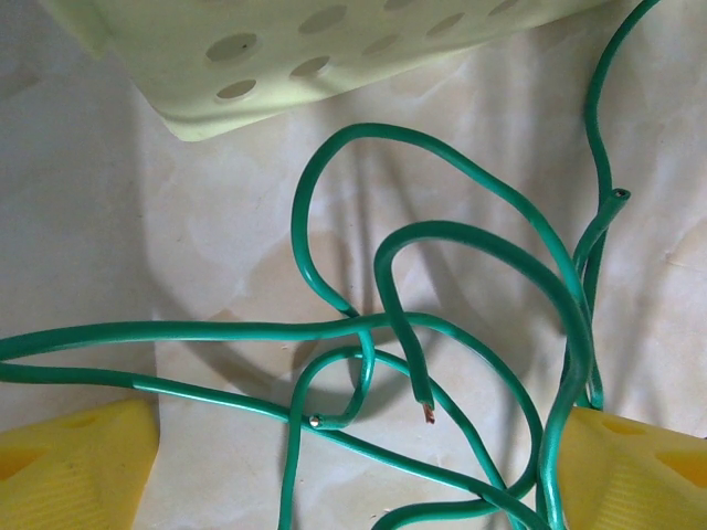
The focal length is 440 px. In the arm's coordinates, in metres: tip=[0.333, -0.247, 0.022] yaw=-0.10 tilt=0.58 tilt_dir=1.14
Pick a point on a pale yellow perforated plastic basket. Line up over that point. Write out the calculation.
Pale yellow perforated plastic basket: at (219, 65)
Going straight down, the gripper lands at: (343, 418)
Error right in the image ≈ -0.027 m
Error up in the image ≈ 0.062 m
Image right, in the arm's axes = (cos(yaw), sin(yaw)) = (cos(-0.10), sin(-0.10)) = (0.995, -0.100)
Image up, in the arm's axes = (-sin(yaw), cos(yaw)) = (0.100, 0.995)
Move = error right × image right + error up × image up = -0.027 × (0.995, -0.100) + 0.062 × (0.100, 0.995) = (-0.021, 0.064) m
New position = tip + move = (0.333, -0.247) + (-0.021, 0.064) = (0.312, -0.183) m
Length of the move = √((-0.021)² + 0.064²) = 0.067 m
Lined up already (within 0.02 m)? 0.067 ≥ 0.02, so no
